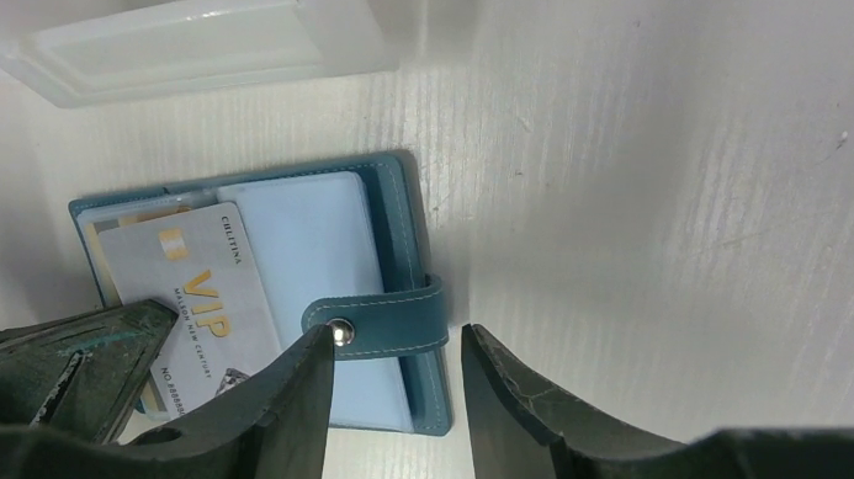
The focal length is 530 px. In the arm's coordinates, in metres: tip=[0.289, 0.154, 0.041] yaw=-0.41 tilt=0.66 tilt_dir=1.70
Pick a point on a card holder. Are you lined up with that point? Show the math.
Card holder: pixel (398, 318)
Going straight down, the gripper lands at: (416, 312)
Offset right in the image ≈ -0.006 m
Offset up in the image ≈ -0.002 m
Image right, in the arm's axes = (cos(yaw), sin(yaw)) = (cos(-0.41), sin(-0.41)) = (0.917, -0.399)
Image up, in the arm's axes = (-sin(yaw), cos(yaw)) = (0.399, 0.917)
Move = offset right × image right + offset up × image up = -0.006 × (0.917, -0.399) + (-0.002) × (0.399, 0.917) = (-0.006, 0.001) m
Target = tip + move = (0.289, 0.154) + (-0.006, 0.001) = (0.283, 0.155) m
Length of the move = √((-0.006)² + 0.001²) = 0.006 m
Lined up (within 0.02 m)? 0.006 < 0.02, so yes
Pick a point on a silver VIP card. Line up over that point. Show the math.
Silver VIP card: pixel (180, 262)
Going straight down, the gripper lands at: (416, 312)
Offset right in the image ≈ -0.095 m
Offset up in the image ≈ 0.005 m
Image right, in the arm's axes = (cos(yaw), sin(yaw)) = (cos(-0.41), sin(-0.41)) = (0.917, -0.399)
Image up, in the arm's axes = (-sin(yaw), cos(yaw)) = (0.399, 0.917)
Move = offset right × image right + offset up × image up = -0.095 × (0.917, -0.399) + 0.005 × (0.399, 0.917) = (-0.085, 0.042) m
Target = tip + move = (0.289, 0.154) + (-0.085, 0.042) = (0.204, 0.196) m
Length of the move = √((-0.085)² + 0.042²) = 0.095 m
Lined up before moving (within 0.02 m)? 0.095 ≥ 0.02, so no
